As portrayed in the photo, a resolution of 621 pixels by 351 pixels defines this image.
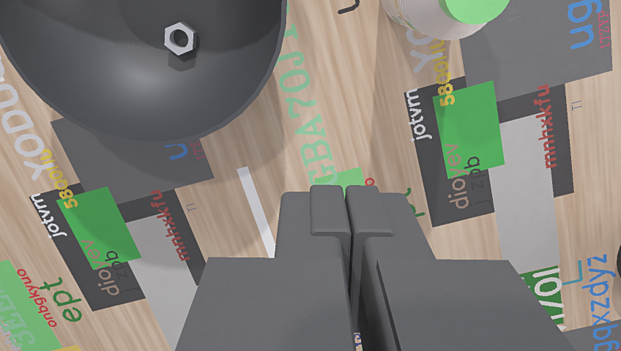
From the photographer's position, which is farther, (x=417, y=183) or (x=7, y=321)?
(x=7, y=321)

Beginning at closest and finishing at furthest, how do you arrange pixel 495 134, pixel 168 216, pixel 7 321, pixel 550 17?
pixel 550 17
pixel 495 134
pixel 168 216
pixel 7 321

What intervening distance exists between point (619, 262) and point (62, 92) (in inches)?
17.83

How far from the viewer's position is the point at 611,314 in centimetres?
42.8

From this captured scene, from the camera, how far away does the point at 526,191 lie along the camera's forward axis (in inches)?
15.08

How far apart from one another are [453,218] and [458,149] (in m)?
0.060

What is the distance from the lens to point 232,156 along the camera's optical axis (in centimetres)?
37.1

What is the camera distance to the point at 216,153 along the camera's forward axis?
0.370 metres

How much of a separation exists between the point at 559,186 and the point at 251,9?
0.277m

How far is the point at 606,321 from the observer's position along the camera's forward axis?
16.97 inches

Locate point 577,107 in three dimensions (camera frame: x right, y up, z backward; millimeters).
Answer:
(202, 51, -357)

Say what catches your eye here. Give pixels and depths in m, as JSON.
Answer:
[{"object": "bowl", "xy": [133, 65], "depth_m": 0.335}, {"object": "nut", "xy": [171, 42], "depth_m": 0.327}]

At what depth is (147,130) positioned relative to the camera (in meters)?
0.310

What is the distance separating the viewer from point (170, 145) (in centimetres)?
36.8

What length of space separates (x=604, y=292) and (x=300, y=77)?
12.98 inches

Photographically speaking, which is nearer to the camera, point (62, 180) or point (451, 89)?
point (451, 89)

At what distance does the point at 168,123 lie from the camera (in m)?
0.316

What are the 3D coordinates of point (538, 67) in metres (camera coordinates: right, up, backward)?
(0.167, 0.079, -0.346)
